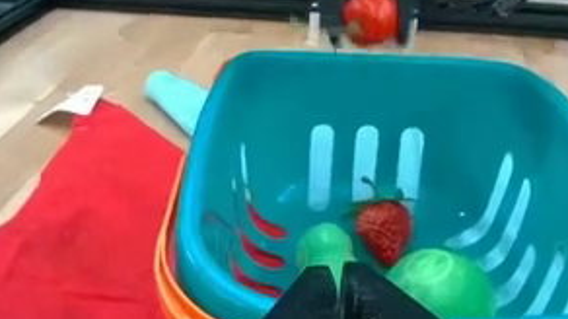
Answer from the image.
The depth of the strawberry seen at (x=386, y=228) is 0.329 metres.
The distance of the strawberry seen at (x=386, y=228) from the surface at (x=96, y=257) is about 0.152 metres.
Of the surface at (x=382, y=228) and the surface at (x=174, y=168), the one in front from the camera's view is the surface at (x=382, y=228).
The camera depth at the surface at (x=356, y=88) is 0.362 metres.
The camera depth at the surface at (x=96, y=257) is 0.327 metres.
Along the camera's viewing axis, the surface at (x=41, y=74) is 0.552 metres out.
